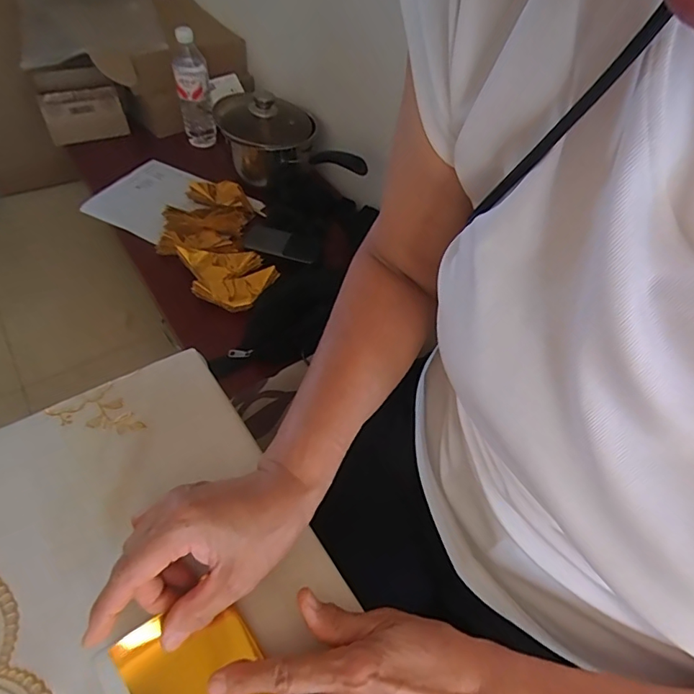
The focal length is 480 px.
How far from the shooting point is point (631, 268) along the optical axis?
0.603 ft

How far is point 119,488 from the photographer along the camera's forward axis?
1.211ft

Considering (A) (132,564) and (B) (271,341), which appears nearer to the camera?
(A) (132,564)

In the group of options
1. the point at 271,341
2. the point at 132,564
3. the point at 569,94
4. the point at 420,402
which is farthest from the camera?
the point at 271,341

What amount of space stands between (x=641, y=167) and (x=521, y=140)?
2.45 inches

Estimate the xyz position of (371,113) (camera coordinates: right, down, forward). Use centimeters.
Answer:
(5.3, -49.7, 103.1)

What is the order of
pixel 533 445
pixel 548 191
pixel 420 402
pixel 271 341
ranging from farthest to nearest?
pixel 271 341, pixel 420 402, pixel 533 445, pixel 548 191

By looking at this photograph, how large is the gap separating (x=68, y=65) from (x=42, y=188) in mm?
627

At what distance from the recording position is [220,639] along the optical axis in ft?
1.043

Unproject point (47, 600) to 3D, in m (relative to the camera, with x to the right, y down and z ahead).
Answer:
(-0.201, 0.169, 0.324)

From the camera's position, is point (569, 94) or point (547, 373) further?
point (547, 373)

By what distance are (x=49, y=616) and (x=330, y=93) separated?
985 mm

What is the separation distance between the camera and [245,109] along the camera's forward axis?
0.916m

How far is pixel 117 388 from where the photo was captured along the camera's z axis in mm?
429

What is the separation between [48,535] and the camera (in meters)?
0.349

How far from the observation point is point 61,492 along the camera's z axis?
368 millimetres

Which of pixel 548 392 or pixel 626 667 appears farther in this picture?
pixel 626 667

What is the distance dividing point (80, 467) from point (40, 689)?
0.471 ft

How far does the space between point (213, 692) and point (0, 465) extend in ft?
0.790

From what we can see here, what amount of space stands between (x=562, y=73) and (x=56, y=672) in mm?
421

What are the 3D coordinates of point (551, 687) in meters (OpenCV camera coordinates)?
(0.114, 0.191, 0.271)

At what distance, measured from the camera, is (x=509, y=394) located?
253mm

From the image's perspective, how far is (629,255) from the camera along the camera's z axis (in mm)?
183
